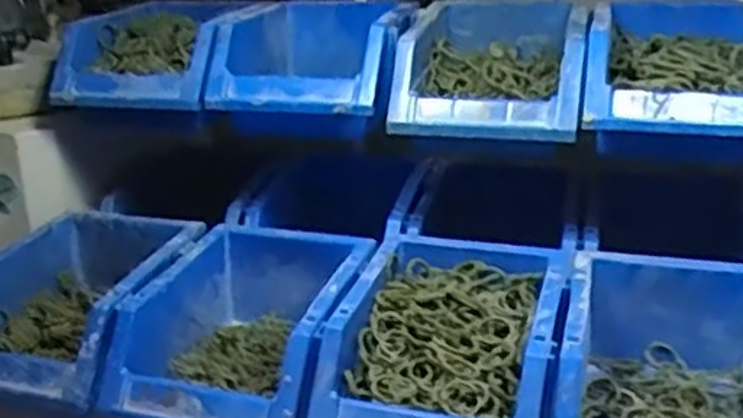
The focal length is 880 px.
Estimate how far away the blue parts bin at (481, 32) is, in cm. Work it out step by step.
Edge pixels: (393, 73), (583, 73)
Physical span: about 13.7 cm
Apparent span = 583 - 393 = 190 px
Distance from the camera = focal length * physical span / apparent span = 880 * 13.7 / 190 = 63.5 cm
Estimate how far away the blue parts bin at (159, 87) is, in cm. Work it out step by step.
Edge pixels: (50, 104), (235, 7)
Physical span: about 17.0 cm
Apparent span = sqrt((235 - 50)^2 + (104 - 7)^2) = 209 px
Distance from the camera = focal length * physical span / apparent span = 880 * 17.0 / 209 = 71.6 cm
